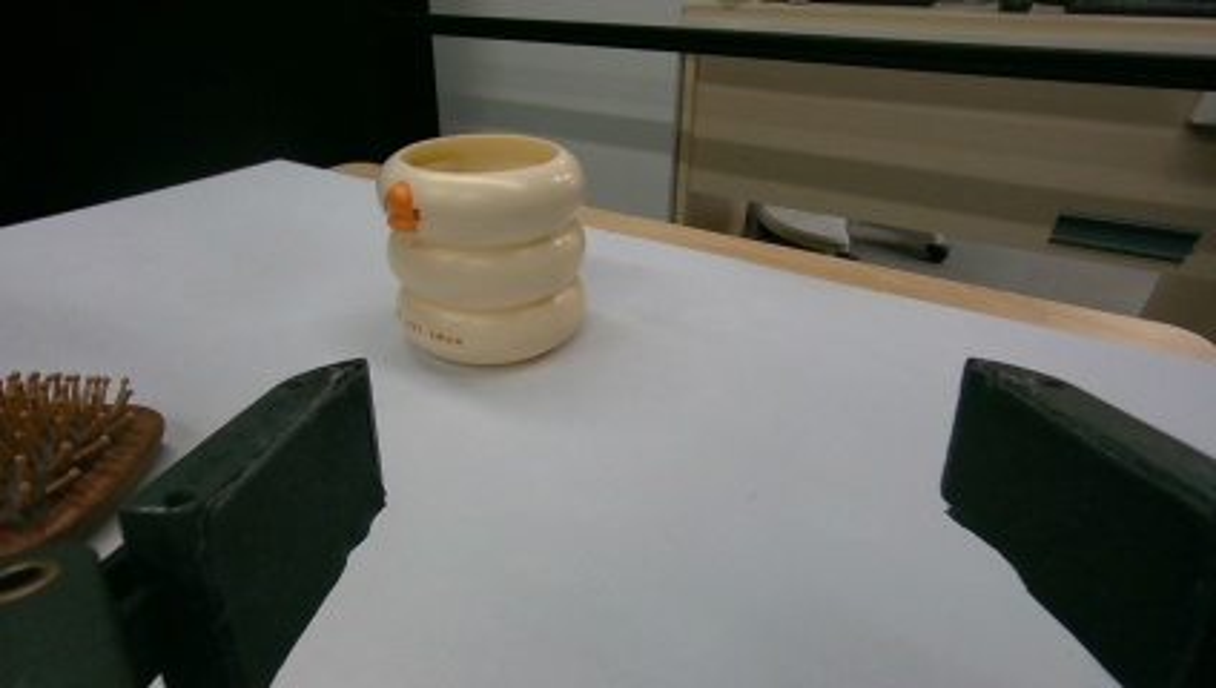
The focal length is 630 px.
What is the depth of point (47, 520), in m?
0.208
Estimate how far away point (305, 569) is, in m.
0.073
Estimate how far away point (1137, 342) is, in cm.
39.5
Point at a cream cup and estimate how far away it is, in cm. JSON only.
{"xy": [463, 279], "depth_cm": 29.0}
